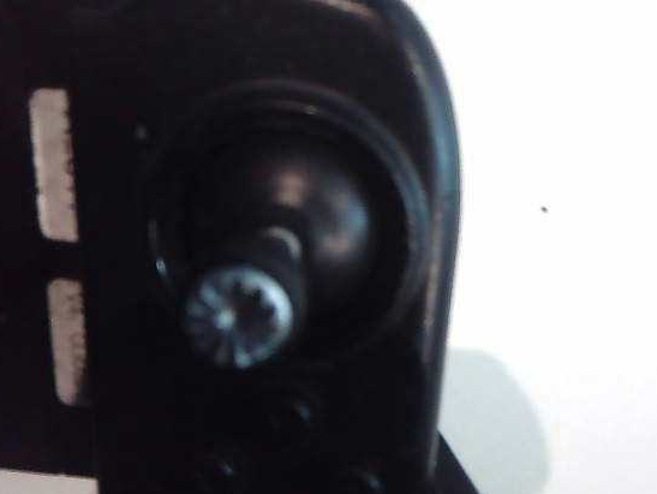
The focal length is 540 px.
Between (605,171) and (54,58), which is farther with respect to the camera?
(605,171)

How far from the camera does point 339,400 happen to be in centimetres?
6.4

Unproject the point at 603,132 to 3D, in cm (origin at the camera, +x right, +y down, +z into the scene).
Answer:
(4.4, -1.8, 8.6)

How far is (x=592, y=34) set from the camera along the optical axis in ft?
0.265

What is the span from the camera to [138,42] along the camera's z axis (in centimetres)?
5.6

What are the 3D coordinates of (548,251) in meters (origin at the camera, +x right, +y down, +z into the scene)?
(0.039, 0.001, 0.094)

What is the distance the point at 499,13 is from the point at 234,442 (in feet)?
0.233

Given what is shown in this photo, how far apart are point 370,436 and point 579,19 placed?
6.7 centimetres

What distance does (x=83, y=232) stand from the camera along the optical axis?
0.062m

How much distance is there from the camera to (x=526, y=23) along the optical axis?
8.1 centimetres

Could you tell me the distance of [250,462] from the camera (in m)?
0.066

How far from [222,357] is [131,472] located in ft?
0.084

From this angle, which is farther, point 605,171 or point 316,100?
point 605,171

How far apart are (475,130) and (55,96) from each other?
61 mm

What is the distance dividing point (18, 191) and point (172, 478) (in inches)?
1.63

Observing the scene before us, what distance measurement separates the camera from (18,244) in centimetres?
7.6

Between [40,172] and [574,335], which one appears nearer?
[40,172]

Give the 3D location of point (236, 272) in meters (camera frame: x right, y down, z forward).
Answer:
(-0.009, 0.002, 0.053)

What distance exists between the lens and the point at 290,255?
0.183 feet

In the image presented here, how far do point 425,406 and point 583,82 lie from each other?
0.184 feet

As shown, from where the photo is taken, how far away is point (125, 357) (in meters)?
0.065
